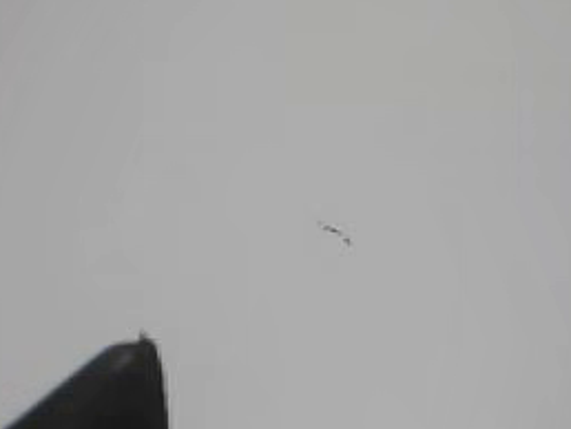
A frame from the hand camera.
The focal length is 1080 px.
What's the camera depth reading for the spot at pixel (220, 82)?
16.1 inches

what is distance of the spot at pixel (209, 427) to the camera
12.9 inches

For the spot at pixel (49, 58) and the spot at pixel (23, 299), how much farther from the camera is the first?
2.5 inches

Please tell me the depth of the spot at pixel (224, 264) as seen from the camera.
14.2 inches

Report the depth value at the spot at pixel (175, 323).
13.8 inches

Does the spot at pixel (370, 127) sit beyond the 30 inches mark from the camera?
nope

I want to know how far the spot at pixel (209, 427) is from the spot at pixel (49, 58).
6.8 inches

